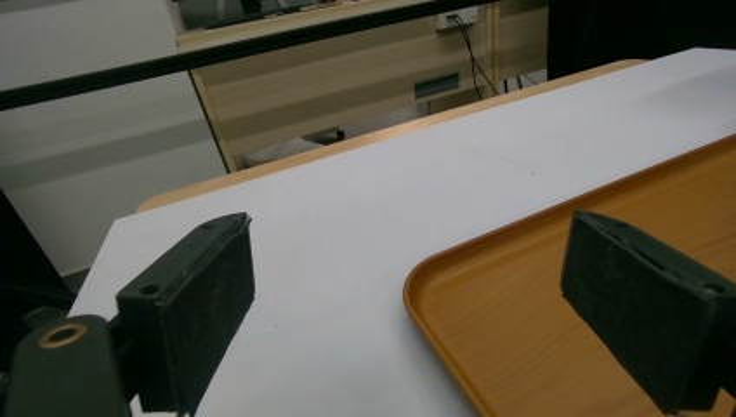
Depth-wise, which is further back, pixel (x=236, y=124) or pixel (x=412, y=141)?
Answer:
Pixel (x=236, y=124)
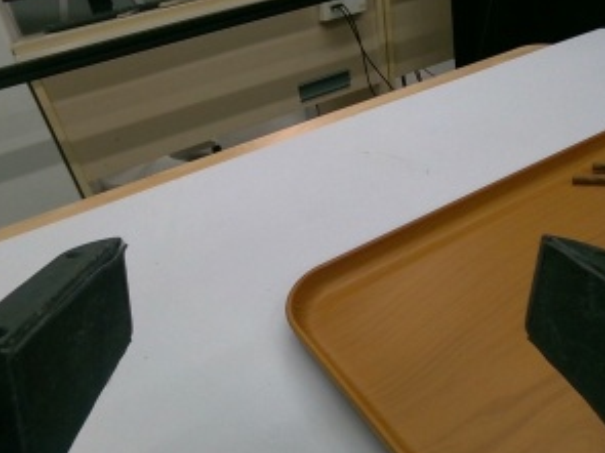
Depth-wise, which is further back, pixel (x=152, y=74) or pixel (x=204, y=267)?
Answer:
Pixel (x=152, y=74)
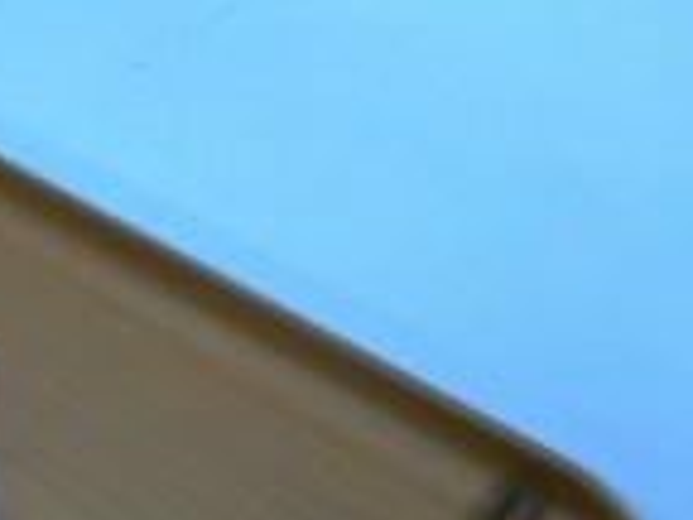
Depth-wise, which is further back, pixel (x=185, y=127) or pixel (x=685, y=363)?
Answer:
Pixel (x=185, y=127)
